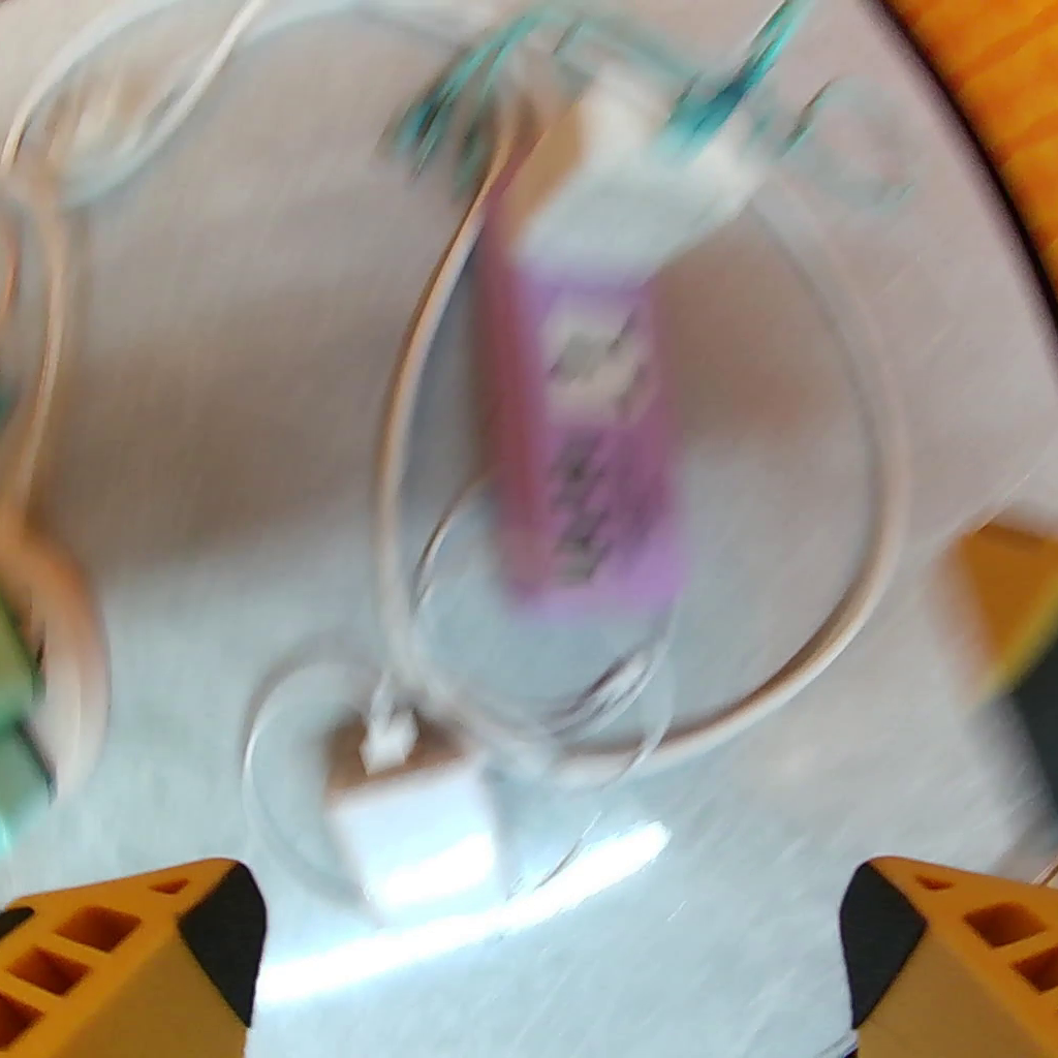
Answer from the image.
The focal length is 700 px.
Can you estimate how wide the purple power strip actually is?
About 2.3 inches.
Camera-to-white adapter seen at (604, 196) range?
It's roughly 6.7 inches from the lens.
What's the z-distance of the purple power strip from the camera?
8.1 inches from the camera.
